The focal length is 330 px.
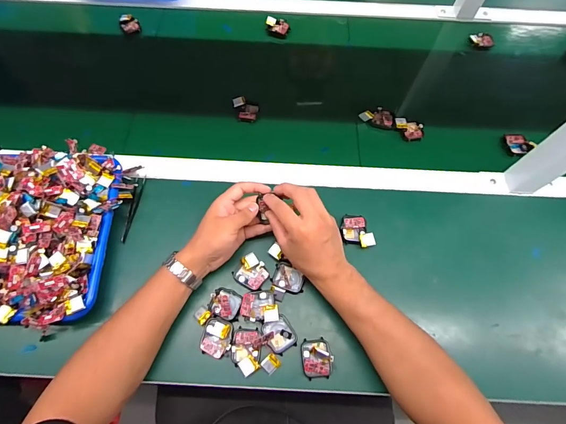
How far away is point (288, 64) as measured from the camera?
3.894 ft

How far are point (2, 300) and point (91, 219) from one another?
14.2cm

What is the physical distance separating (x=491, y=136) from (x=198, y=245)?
53.7 centimetres

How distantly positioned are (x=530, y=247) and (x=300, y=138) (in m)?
0.398

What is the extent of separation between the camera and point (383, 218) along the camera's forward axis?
534mm

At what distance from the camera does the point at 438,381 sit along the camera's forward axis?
1.178 ft

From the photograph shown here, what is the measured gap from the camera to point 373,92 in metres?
1.211

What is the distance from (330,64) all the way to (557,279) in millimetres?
976

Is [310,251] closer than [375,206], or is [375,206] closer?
[310,251]

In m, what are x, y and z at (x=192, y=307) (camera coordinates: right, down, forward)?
(-0.124, 0.131, 0.443)

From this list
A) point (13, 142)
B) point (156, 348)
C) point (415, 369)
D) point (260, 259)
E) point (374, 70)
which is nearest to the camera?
point (415, 369)

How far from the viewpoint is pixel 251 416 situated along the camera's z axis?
552 mm

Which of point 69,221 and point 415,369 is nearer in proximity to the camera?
point 415,369

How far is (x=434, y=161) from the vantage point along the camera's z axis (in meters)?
0.573

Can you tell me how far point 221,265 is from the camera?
45.5 centimetres

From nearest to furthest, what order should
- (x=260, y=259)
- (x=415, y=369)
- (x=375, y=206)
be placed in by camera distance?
(x=415, y=369)
(x=260, y=259)
(x=375, y=206)

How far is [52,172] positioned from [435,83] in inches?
34.79

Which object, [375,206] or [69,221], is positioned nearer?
[69,221]

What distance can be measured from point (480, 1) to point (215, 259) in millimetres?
731

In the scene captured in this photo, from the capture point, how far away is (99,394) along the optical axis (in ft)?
1.133

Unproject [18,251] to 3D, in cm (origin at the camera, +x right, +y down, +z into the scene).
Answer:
(-33.3, 4.9, 39.8)

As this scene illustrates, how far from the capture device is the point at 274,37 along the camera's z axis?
68.8 cm

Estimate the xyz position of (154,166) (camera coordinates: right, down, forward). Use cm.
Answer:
(-21.9, -7.7, 54.7)
